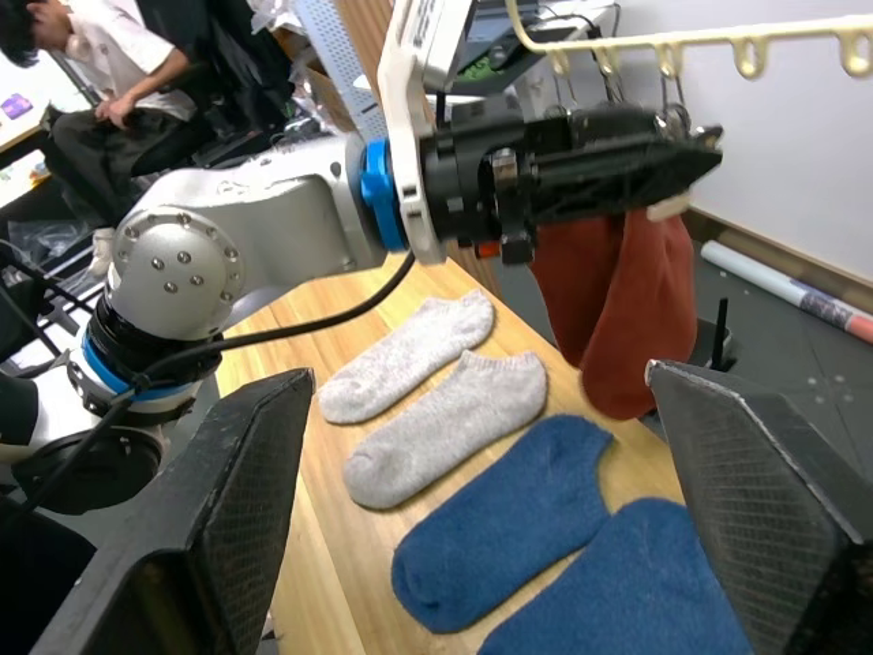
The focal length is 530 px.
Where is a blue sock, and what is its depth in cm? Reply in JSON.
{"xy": [532, 511], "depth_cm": 35.4}
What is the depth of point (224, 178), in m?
0.220
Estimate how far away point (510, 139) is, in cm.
20.1
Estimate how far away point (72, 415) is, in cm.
25.9
